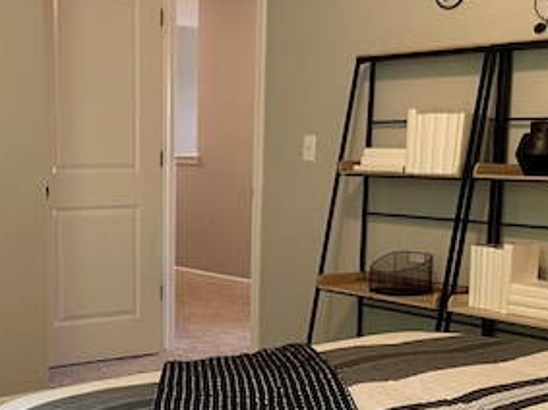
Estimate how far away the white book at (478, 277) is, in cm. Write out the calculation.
Opposite edges: (481, 245), (477, 309)
True size ≈ 21.5 cm
Size in the image = √((481 − 477)² + (309 − 245)²) = 64 px
Focal length ≈ 910 px
Distance = focal length × true size / size in the image = 910 × 21.5 / 64 = 305.7 cm
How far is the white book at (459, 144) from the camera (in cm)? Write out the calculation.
Opposite edges: (461, 111), (452, 175)
True size ≈ 22.7 cm
Size in the image = √((461 − 452)² + (175 − 111)²) = 65 px
Distance = focal length × true size / size in the image = 910 × 22.7 / 65 = 317.8 cm
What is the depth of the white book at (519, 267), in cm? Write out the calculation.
Opposite edges: (509, 242), (509, 295)
True size ≈ 17.5 cm
Size in the image = 295 − 242 = 53 px
Distance = focal length × true size / size in the image = 910 × 17.5 / 53 = 300.5 cm
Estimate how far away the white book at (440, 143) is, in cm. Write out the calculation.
Opposite edges: (440, 112), (438, 174)
True size ≈ 21.9 cm
Size in the image = √((440 − 438)² + (174 − 112)²) = 62 px
Distance = focal length × true size / size in the image = 910 × 21.9 / 62 = 321.4 cm
